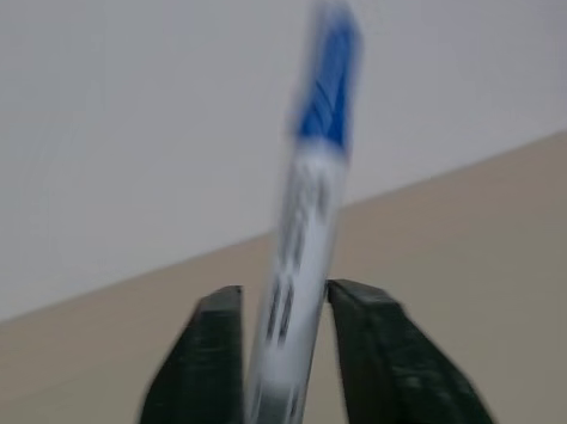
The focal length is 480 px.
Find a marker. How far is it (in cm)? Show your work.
Location: (291, 305)
Opposite edges: (273, 261), (327, 270)
Span in pixels = √((327 − 273)² + (270 − 261)²) = 55 px
True span ≈ 1.2 cm
Distance from the camera = focal length × true span / span in pixels = 480 × 1.2 / 55 = 10.5 cm
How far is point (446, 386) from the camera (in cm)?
6.7
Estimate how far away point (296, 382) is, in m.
0.099
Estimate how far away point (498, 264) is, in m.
0.439
